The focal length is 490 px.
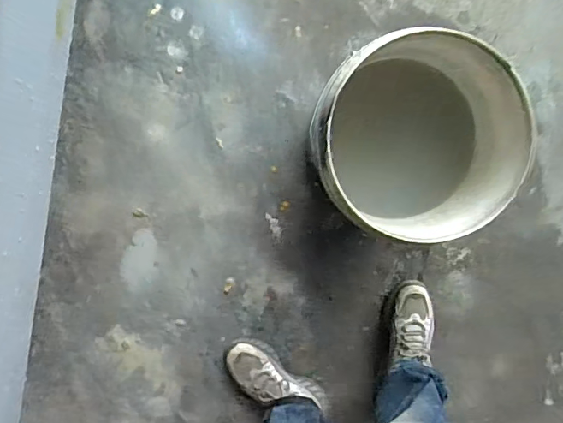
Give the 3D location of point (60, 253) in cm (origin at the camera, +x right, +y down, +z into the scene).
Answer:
(-47.3, 8.9, 105.3)

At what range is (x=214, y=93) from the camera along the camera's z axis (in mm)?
1019

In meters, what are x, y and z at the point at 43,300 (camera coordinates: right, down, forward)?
(-0.512, 0.190, 1.058)

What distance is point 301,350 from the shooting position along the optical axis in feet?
3.648

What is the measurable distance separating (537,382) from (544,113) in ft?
2.176

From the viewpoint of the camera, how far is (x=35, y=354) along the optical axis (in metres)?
1.066

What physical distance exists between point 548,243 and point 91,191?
103.3cm

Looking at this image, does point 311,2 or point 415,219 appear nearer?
point 415,219

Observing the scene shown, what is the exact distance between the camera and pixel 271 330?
1.098 m

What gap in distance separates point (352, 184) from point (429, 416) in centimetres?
45.5

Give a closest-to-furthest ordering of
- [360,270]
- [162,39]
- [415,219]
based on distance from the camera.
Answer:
[415,219] → [162,39] → [360,270]

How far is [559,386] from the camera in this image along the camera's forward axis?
1.194 meters

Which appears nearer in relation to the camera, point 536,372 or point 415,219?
point 415,219

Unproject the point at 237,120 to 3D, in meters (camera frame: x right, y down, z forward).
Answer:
(-0.093, -0.192, 1.035)

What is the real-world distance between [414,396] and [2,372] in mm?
637

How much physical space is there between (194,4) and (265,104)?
245 millimetres

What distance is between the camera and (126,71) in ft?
3.312

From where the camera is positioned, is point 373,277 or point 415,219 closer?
point 415,219

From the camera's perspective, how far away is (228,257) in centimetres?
107.1

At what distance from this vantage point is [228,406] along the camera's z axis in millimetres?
1106

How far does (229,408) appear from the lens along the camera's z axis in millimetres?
1105

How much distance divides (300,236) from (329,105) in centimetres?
42.7

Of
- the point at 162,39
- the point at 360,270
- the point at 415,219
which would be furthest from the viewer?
the point at 360,270
